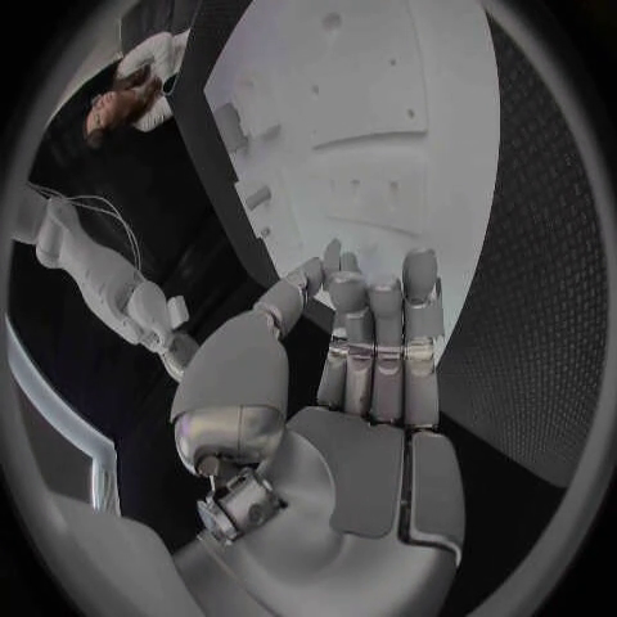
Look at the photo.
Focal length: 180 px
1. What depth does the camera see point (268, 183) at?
about 8.7 in
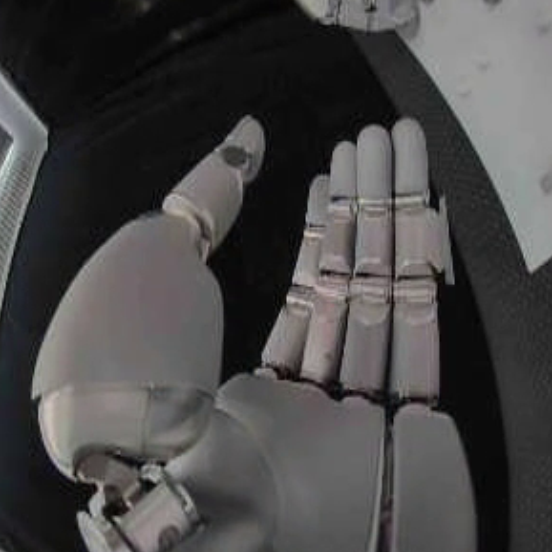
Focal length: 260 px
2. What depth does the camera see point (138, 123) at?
about 43.4 in
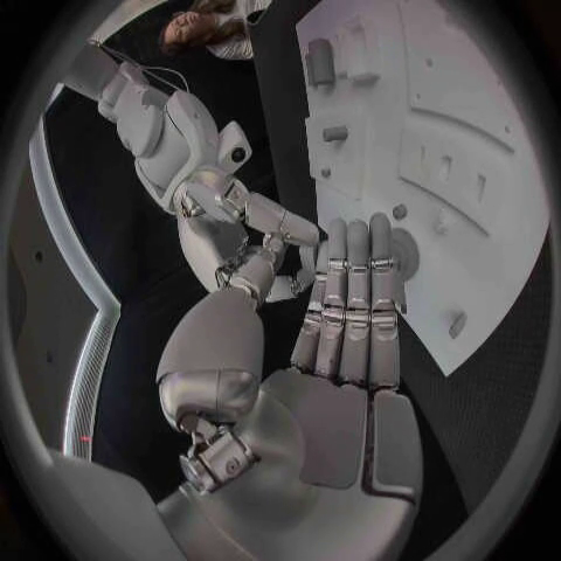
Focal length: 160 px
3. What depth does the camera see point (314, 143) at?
about 10.3 in
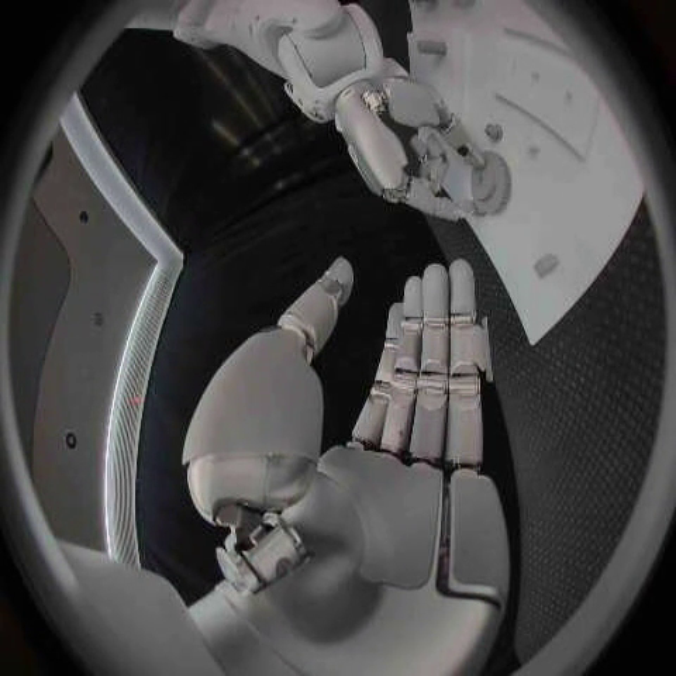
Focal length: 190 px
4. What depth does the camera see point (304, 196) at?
about 51.8 in
